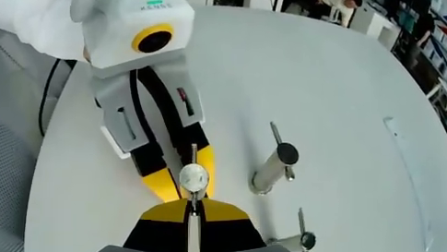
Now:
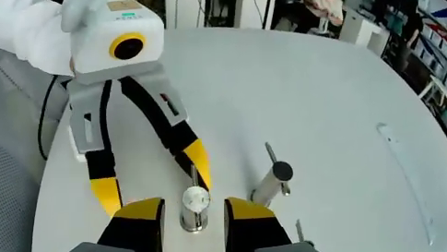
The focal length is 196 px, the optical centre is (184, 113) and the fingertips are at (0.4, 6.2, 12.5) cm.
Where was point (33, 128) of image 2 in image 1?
[35, 106]
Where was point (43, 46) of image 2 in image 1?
[50, 32]
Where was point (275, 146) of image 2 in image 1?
[280, 126]
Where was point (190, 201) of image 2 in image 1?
[187, 180]
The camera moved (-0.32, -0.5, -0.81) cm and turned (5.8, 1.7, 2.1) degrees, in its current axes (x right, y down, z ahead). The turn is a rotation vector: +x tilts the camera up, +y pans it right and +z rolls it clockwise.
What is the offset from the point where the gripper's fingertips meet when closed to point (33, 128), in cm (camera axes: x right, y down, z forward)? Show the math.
In image 1: (35, 106)
Lens distortion: too large to triangulate
Depth by eye ≈ 23.3 cm
Right of the camera ≈ -23.0 cm
Down from the camera ≈ 2.4 cm
From the fingertips = (right, down, depth) - fingertips = (-23.0, 2.4, 23.3) - (0.4, 6.2, 12.5) = (-23.4, -3.8, 10.8) cm
Would closing now pinch that exact spot? no
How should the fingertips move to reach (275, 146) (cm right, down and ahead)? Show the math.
In image 1: (280, 126)
Lens distortion: small
With the camera's turn undone = (280, 126) rotated by (-5.8, -1.7, -2.1) degrees = (275, 142)
Parallax in y = 142 - 146 = -4 px, too small to triangulate
Depth by eye ≈ 22.9 cm
Right of the camera ≈ 11.6 cm
Down from the camera ≈ 4.2 cm
From the fingertips = (right, down, depth) - fingertips = (11.6, 4.2, 22.9) - (0.4, 6.2, 12.5) = (11.2, -2.0, 10.4) cm
Would closing now pinch that exact spot? no
